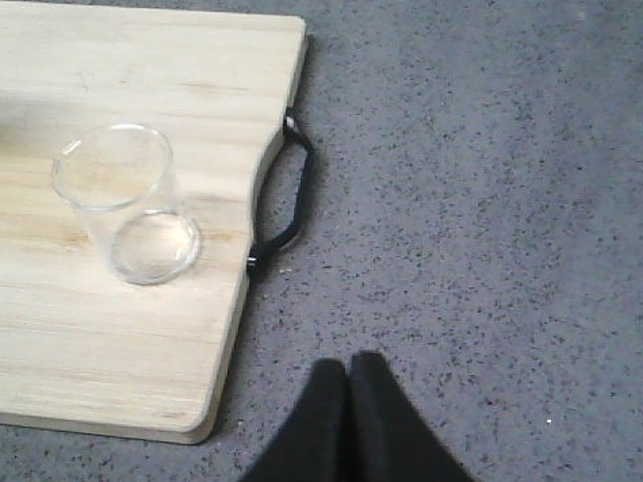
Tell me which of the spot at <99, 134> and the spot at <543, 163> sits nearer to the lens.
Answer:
spot at <99, 134>
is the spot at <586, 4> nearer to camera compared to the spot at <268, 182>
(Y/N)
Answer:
N
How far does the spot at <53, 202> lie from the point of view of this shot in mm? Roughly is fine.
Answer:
345
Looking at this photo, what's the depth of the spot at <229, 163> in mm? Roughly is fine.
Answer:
353
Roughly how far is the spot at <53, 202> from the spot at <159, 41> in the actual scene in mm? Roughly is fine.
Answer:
133
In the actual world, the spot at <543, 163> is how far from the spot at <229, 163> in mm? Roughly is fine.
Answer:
173
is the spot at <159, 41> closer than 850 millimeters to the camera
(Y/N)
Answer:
Y
